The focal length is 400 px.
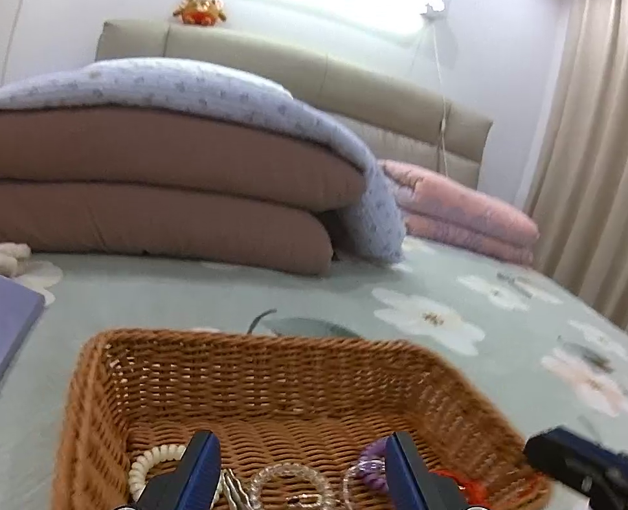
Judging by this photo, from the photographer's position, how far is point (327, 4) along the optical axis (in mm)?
1677

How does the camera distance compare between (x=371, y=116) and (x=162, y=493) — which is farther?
(x=371, y=116)

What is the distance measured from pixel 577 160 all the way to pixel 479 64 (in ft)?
2.440

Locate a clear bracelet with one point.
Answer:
(292, 498)

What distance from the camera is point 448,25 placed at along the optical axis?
6.033 ft

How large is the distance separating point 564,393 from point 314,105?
1.485m

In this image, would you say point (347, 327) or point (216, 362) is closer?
point (216, 362)

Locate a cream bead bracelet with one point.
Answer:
[149,463]

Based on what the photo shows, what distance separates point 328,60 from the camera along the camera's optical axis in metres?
1.622

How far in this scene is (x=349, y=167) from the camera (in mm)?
659

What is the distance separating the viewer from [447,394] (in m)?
0.302

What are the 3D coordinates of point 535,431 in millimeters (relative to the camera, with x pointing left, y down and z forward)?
(-249, 182, 361)

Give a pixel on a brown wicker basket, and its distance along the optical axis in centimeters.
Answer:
(101, 411), 19.0 centimeters

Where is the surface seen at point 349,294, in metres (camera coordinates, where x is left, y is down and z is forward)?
(-0.054, 0.061, 0.611)

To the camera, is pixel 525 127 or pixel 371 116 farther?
pixel 525 127

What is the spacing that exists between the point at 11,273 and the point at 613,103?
2.409 meters

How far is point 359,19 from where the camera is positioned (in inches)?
68.46

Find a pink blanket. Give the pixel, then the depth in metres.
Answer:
(470, 210), 1.321 metres

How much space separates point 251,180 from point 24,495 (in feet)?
1.656

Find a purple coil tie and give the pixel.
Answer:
[373,466]

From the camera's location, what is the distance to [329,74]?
63.75 inches

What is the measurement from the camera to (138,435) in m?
0.223
